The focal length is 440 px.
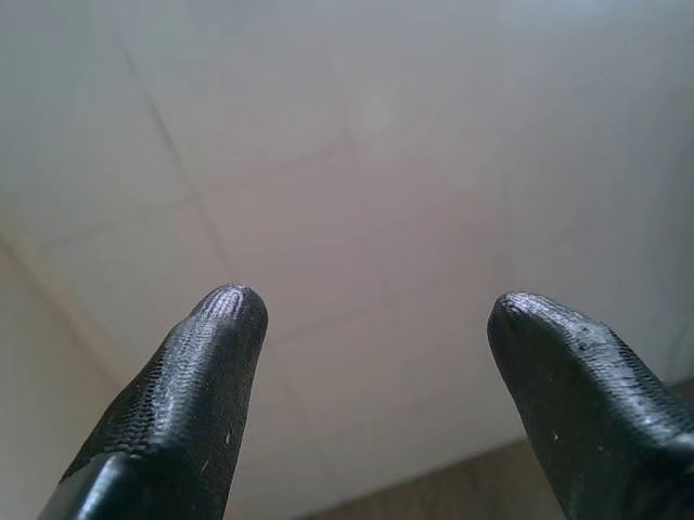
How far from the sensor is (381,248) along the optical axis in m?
0.598

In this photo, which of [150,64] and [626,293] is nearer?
[150,64]

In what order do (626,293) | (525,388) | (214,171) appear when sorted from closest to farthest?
(525,388) < (214,171) < (626,293)

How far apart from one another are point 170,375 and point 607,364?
0.065 metres

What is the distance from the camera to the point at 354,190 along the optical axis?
1.787 feet

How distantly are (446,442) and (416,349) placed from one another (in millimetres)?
255

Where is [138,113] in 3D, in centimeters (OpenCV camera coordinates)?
(-22.0, -15.5, 45.3)

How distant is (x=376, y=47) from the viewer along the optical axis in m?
0.472

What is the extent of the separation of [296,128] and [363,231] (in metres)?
0.158

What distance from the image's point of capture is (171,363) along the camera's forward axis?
2.59 inches

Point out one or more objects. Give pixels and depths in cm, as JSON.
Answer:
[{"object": "white tiled wall", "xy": [358, 163], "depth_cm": 53.0}]

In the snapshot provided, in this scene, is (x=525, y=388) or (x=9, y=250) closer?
(x=525, y=388)

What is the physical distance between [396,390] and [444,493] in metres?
0.242

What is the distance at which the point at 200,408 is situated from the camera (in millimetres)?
62

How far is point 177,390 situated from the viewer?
2.40 inches

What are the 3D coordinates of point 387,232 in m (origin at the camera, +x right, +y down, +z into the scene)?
(0.050, -0.039, 0.586)

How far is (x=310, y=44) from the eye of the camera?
0.457 m

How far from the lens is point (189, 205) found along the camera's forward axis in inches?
20.12
